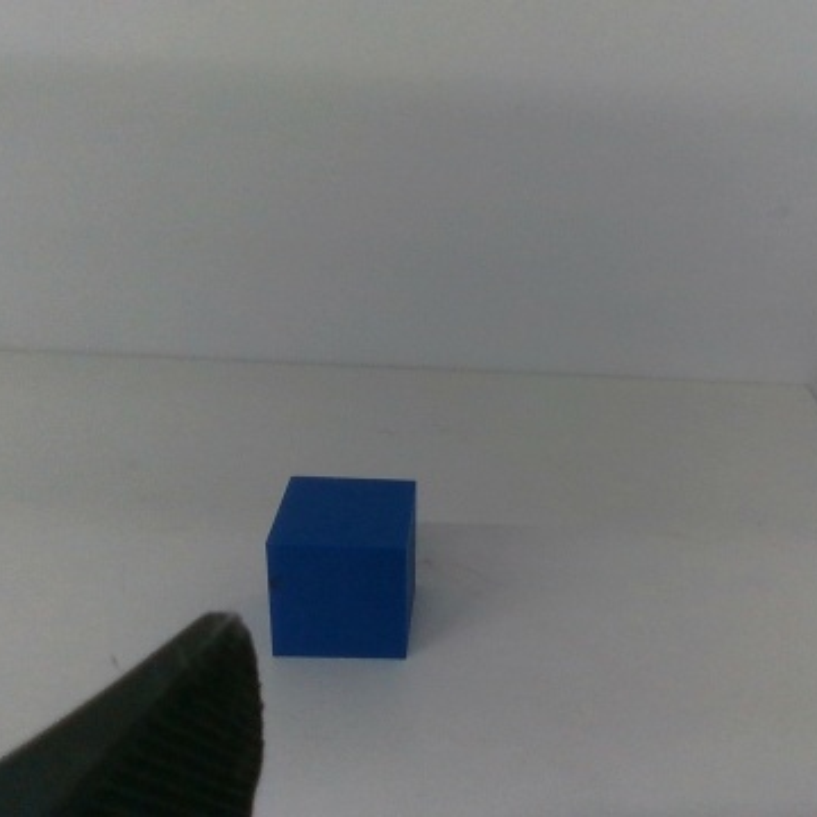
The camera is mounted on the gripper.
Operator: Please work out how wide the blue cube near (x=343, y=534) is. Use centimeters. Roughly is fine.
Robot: 5
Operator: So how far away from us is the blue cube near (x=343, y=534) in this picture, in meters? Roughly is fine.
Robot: 0.38
